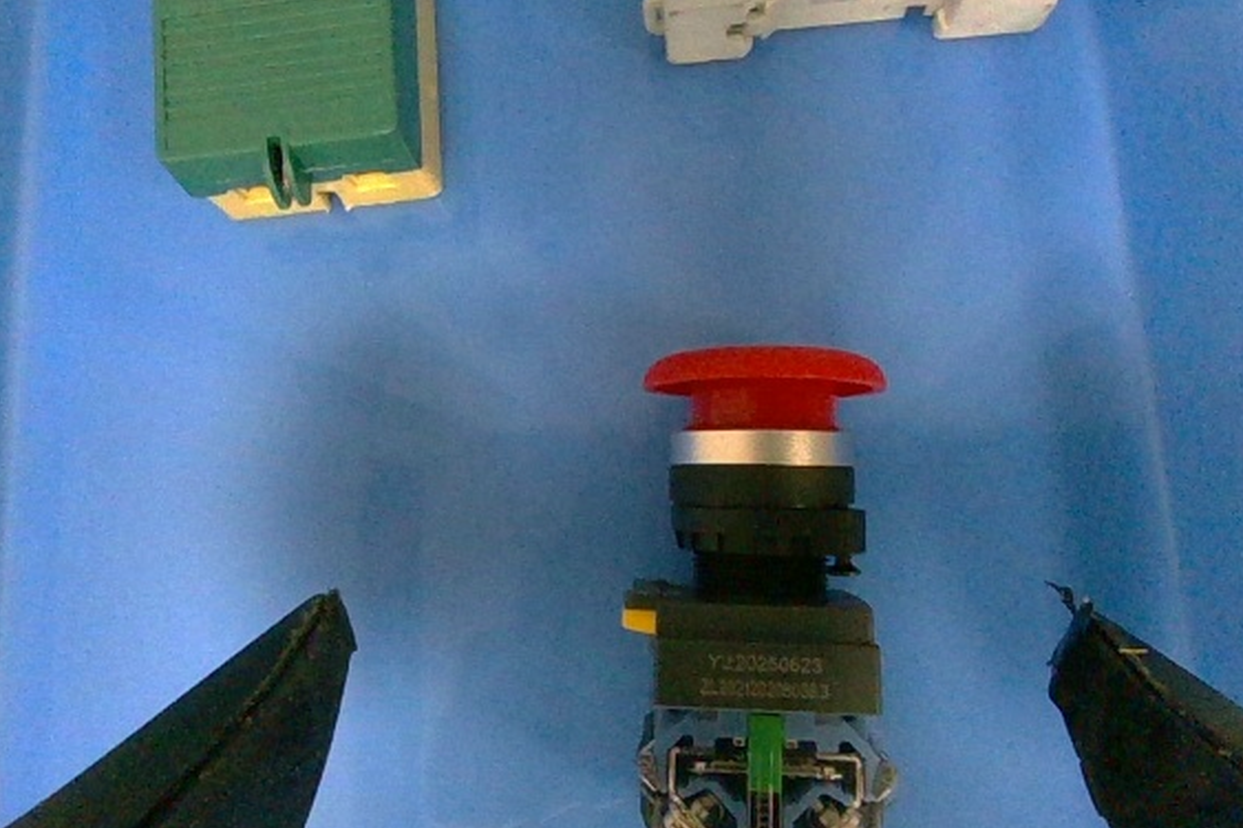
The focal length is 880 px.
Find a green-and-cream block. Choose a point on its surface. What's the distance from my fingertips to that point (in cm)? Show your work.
Where the fingertips would meet: at (690, 603), depth ~ 10.2 cm
Green-and-cream block: at (294, 38), depth ~ 15.2 cm
Ahead = object depth - fingertip depth = 15.2 - 10.2 = 5.0 cm
Right of the fingertips ~ -6.4 cm
Down from the fingertips ~ -8.7 cm
Straight-line distance = sqrt(ahead**2 + right**2 + down**2) = sqrt(5.0**2 + (-6.4)**2 + (-8.7)**2) = 11.9 cm
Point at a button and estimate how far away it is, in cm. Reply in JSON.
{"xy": [756, 645], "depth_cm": 12.5}
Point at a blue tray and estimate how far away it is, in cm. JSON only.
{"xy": [87, 429], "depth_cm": 17.5}
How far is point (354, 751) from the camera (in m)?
0.161
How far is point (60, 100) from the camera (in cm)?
18.4
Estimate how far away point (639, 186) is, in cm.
17.5
